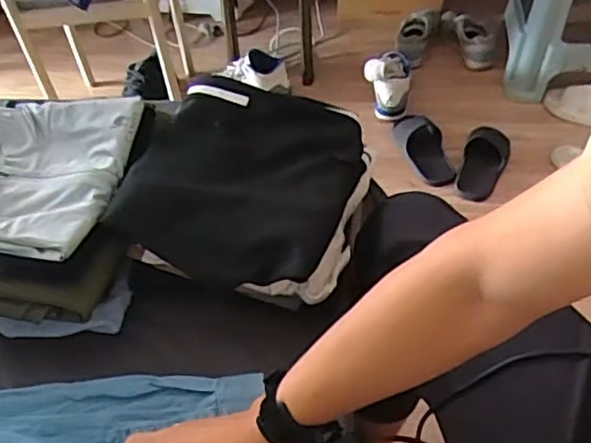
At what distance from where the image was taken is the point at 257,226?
678 mm

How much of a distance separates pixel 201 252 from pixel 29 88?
168.2cm

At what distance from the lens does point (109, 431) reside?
25.69 inches

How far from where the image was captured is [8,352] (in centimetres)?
74.4

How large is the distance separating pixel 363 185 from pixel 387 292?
37.3cm

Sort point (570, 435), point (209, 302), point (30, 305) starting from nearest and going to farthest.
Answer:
point (570, 435), point (30, 305), point (209, 302)

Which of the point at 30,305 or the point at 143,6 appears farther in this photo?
the point at 143,6

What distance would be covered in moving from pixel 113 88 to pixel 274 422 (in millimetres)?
1692

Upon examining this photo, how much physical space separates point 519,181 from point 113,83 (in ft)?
4.20

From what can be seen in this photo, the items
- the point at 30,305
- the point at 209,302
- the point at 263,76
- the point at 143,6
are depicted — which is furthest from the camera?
the point at 263,76

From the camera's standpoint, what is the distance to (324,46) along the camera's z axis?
2.02m

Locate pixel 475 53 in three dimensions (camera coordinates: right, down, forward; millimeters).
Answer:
(500, -467, 1744)

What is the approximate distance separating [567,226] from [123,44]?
2086 millimetres

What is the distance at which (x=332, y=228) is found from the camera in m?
0.69

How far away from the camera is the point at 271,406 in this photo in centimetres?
52.6

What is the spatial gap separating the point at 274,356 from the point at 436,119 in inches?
44.17

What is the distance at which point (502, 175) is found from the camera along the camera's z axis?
1495 millimetres

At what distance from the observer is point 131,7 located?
1513mm

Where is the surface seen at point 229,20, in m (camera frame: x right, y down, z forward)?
(-0.211, -0.646, 1.999)

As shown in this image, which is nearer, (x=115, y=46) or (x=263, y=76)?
(x=263, y=76)

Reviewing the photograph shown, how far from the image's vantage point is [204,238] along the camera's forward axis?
0.67 m

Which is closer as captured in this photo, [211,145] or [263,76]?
[211,145]

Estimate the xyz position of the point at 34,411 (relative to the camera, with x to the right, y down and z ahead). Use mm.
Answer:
(-287, 209, 673)
